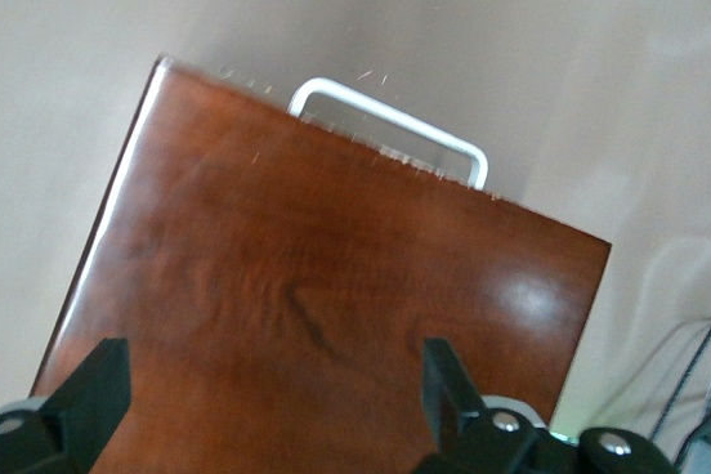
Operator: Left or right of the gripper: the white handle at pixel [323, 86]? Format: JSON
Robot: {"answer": "right"}
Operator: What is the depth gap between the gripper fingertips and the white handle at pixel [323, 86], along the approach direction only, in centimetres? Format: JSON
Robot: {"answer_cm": 36.0}
